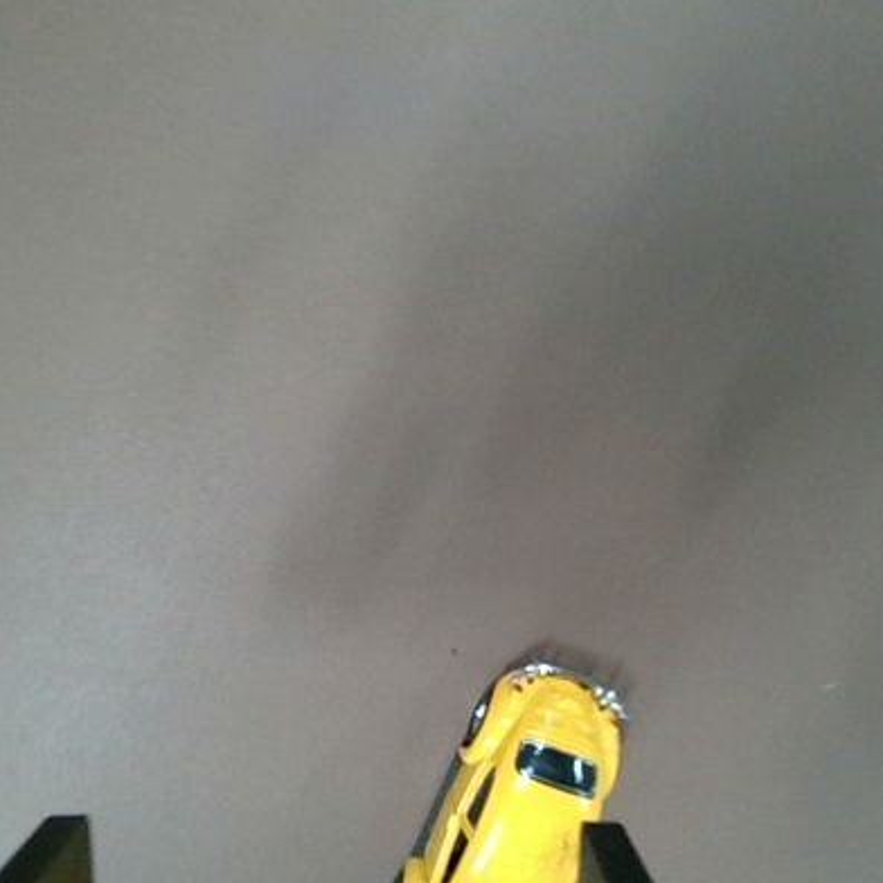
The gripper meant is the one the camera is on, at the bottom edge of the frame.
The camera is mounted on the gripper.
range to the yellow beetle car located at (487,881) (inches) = 10.2
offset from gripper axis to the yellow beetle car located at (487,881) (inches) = 1.5 right, 2.3 down
